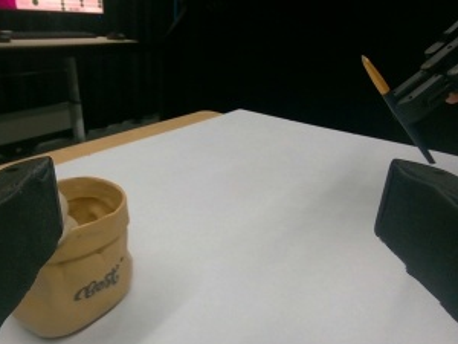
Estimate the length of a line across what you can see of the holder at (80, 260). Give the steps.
Physical size ≈ 10.5 cm
Opposite edges: (59, 337), (112, 182)
Apparent size = √((112 - 59)² + (337 - 182)²) = 164 px
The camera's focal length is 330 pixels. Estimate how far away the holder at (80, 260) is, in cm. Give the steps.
Distance from the camera = focal length · physical size / apparent size = 330 · 10.5 / 164 = 21.1 cm
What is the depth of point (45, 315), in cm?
19.9
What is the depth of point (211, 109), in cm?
154.5
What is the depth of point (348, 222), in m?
0.35
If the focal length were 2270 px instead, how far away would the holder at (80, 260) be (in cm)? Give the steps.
Distance from the camera = focal length · physical size / apparent size = 2270 · 10.5 / 164 = 145.3 cm
